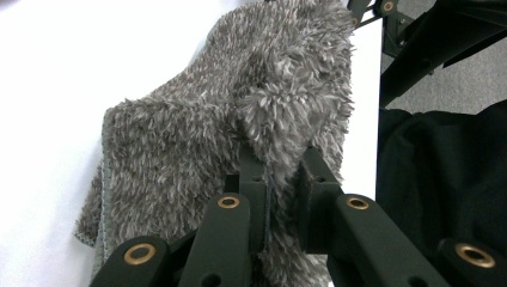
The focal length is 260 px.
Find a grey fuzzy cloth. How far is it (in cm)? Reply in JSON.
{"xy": [260, 92], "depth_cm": 9.2}
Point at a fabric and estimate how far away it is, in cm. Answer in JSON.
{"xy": [443, 158], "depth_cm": 29.0}
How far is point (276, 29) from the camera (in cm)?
11.2
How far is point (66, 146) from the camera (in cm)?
15.6
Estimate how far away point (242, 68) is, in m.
0.11
